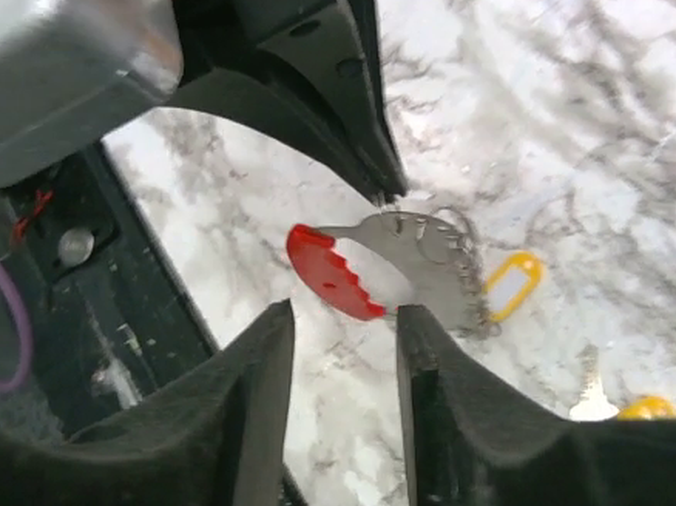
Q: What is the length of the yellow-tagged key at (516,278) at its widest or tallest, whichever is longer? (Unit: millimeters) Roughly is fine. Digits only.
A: 43
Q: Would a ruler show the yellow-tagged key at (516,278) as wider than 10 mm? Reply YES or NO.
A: YES
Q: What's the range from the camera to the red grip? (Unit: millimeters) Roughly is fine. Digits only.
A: 292
